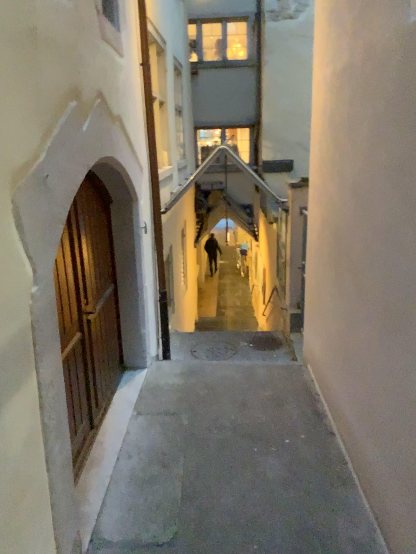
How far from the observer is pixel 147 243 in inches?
194

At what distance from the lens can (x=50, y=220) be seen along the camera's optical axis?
6.94ft

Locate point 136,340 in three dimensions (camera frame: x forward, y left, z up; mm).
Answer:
(4938, 753, -672)

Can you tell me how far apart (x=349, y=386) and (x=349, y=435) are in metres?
0.36

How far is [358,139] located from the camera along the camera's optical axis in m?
2.93

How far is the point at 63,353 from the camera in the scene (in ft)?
10.5

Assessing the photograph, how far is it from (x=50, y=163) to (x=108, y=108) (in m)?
1.48

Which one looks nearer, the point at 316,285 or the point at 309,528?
the point at 309,528

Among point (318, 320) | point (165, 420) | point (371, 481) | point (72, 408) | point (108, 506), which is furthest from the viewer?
point (318, 320)

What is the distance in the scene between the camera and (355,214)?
3.02 metres

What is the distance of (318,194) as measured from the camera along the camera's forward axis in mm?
4264

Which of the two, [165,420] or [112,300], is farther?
[112,300]

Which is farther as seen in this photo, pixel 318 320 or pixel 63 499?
pixel 318 320

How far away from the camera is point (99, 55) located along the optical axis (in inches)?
124

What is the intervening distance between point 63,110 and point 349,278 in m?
2.10

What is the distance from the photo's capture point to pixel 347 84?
3145 millimetres

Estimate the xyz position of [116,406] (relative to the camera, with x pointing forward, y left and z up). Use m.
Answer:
(4.20, 0.82, -1.17)

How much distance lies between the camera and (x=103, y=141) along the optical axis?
3220 millimetres

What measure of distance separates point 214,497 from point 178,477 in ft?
1.02

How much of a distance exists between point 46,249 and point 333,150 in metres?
2.46

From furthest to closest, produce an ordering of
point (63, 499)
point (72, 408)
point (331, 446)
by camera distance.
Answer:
point (331, 446), point (72, 408), point (63, 499)

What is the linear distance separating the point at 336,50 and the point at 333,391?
264cm

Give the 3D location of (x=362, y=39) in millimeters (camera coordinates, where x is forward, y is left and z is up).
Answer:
(2758, -925, 1421)
